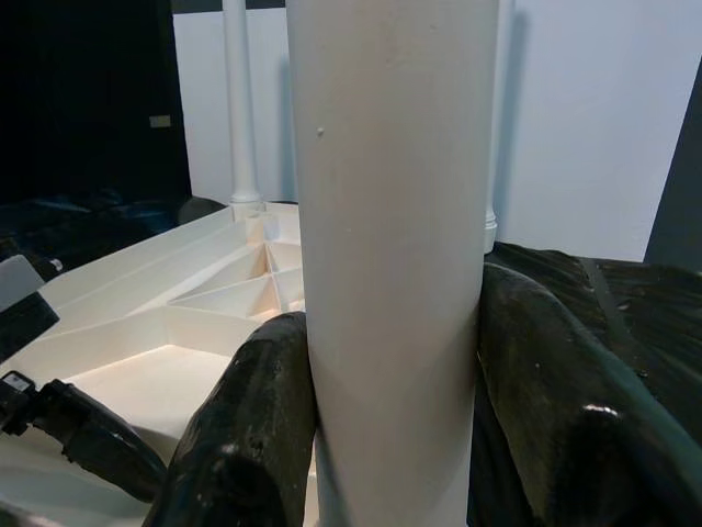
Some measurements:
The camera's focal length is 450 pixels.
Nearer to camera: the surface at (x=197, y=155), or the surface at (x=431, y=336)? The surface at (x=431, y=336).
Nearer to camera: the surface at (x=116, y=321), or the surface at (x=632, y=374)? The surface at (x=632, y=374).
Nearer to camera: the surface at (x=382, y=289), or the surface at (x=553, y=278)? The surface at (x=382, y=289).
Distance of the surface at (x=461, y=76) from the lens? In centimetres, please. Approx. 6.7 cm.
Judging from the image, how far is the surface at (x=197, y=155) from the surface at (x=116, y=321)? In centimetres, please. Approx. 68.4 cm.
